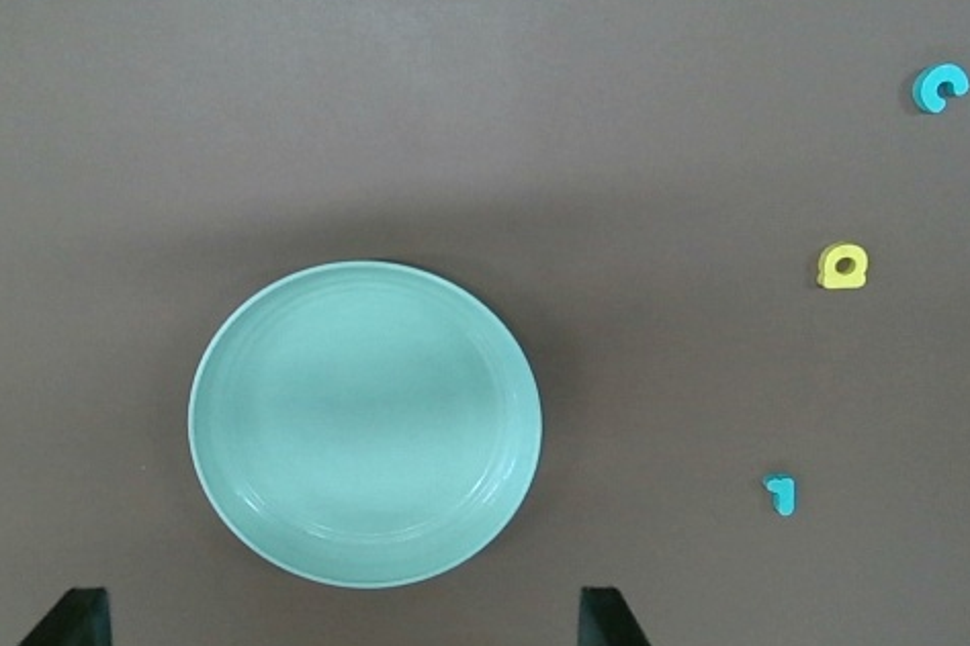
Would the gripper still be short of the plate @ [365, 420] after advancing 200mm in the direction it points?
[A] Yes
[B] No
A
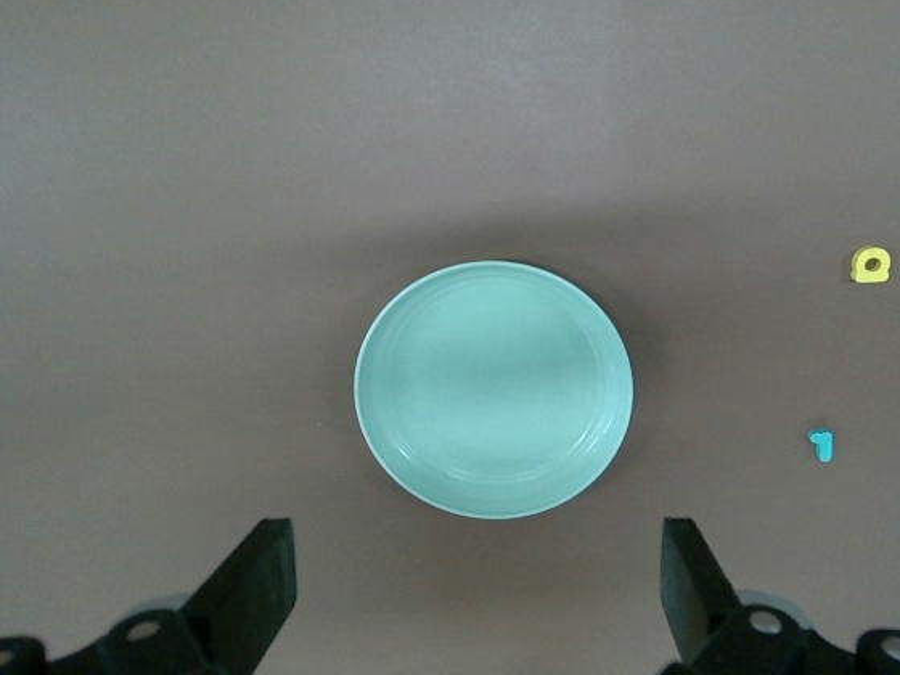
Would the gripper still be short of the plate @ [494, 373] after advancing 650mm in the direction it points?
[A] No
[B] Yes
A
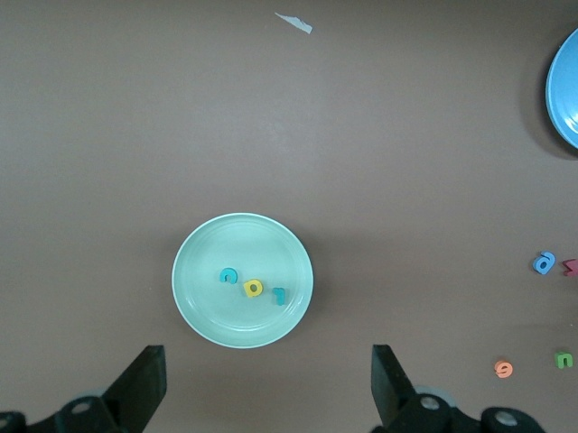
Would the gripper still be short of the plate @ [249, 244] after advancing 200mm in the direction it points?
[A] Yes
[B] No
A
